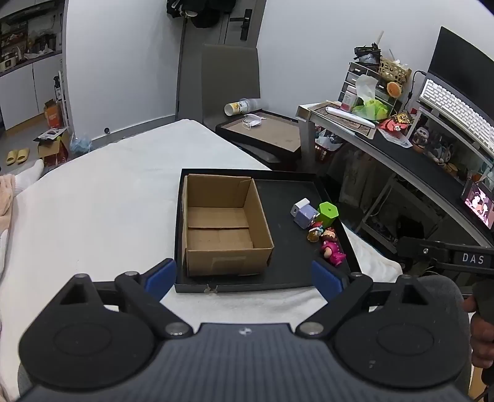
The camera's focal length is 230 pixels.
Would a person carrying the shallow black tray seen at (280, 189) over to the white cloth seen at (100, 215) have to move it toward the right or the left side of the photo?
left
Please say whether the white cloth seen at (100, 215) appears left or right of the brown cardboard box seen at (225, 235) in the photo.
left
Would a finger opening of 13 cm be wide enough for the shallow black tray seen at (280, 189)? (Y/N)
N
